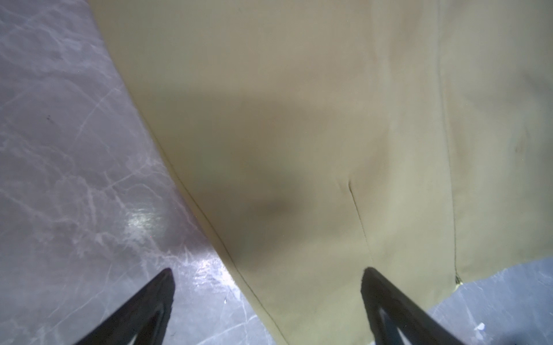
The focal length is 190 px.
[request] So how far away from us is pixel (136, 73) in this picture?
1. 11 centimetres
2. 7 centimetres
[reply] 1. 11 centimetres
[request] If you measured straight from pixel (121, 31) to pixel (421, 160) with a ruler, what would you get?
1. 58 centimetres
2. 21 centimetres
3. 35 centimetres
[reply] 2. 21 centimetres
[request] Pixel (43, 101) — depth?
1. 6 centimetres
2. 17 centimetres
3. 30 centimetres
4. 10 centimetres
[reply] 4. 10 centimetres
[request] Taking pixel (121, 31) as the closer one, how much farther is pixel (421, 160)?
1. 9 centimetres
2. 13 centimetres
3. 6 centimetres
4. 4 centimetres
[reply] 4. 4 centimetres
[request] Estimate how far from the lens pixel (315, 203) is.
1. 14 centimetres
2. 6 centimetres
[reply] 1. 14 centimetres
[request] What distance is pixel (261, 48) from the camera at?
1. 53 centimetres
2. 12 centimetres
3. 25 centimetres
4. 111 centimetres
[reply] 2. 12 centimetres
